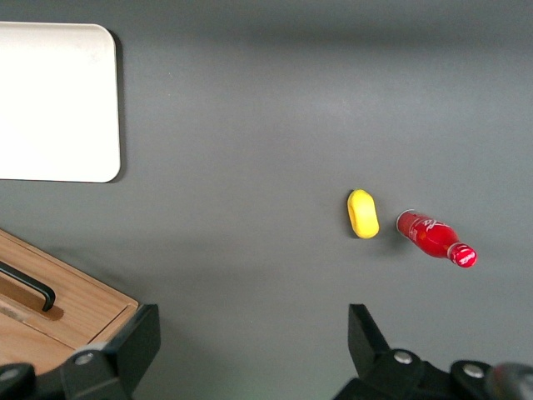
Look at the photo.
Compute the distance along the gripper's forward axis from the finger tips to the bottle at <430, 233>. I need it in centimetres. 31.2 cm.
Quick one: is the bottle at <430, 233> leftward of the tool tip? No.
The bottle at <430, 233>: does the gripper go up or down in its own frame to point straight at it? Down.
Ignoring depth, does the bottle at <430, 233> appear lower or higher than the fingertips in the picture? Higher.
